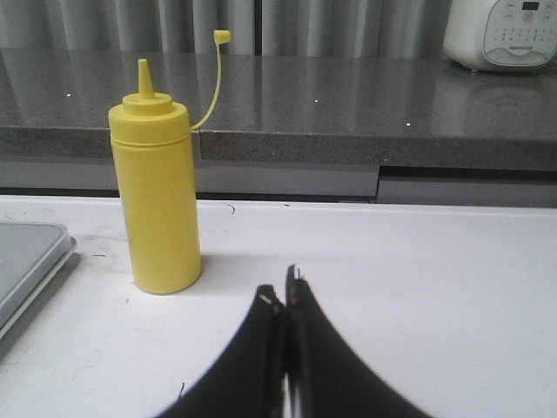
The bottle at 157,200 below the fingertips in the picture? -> no
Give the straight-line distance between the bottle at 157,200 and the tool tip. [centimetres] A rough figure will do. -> 25 cm
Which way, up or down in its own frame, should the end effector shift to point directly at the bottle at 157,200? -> down
